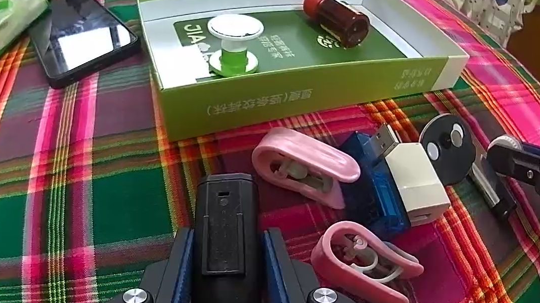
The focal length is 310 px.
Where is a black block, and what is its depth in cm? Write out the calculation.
Pixel: (224, 245)
Edges: (193, 250), (260, 248)
Apparent size = sqrt((260 - 193)**2 + (250 - 248)**2) = 67 px
Physical size ~ 2.4 cm
Depth = focal length * physical size / apparent size = 310 * 2.4 / 67 = 11.1 cm
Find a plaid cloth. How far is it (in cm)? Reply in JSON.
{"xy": [36, 216], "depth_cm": 13.2}
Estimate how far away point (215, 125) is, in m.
0.161
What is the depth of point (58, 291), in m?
0.111
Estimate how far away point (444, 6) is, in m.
0.359
